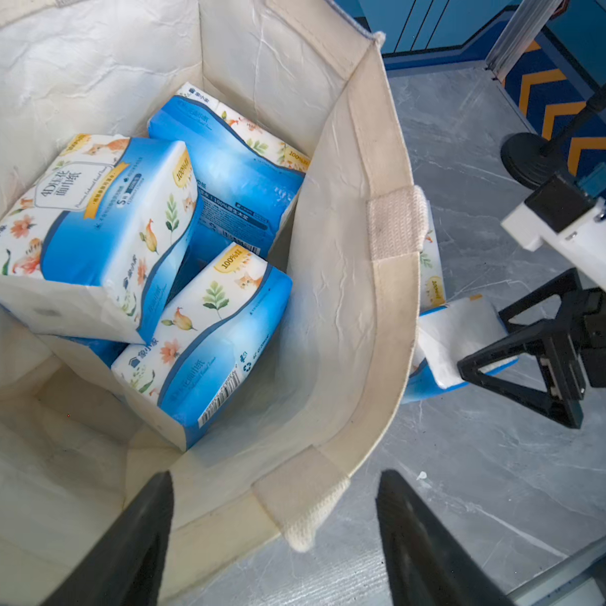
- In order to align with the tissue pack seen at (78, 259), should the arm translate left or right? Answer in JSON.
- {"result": "left"}
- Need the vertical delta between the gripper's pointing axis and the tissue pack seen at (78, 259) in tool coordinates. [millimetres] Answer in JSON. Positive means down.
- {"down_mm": -22}
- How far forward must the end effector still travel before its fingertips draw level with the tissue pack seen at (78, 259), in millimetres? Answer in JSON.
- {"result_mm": 112}
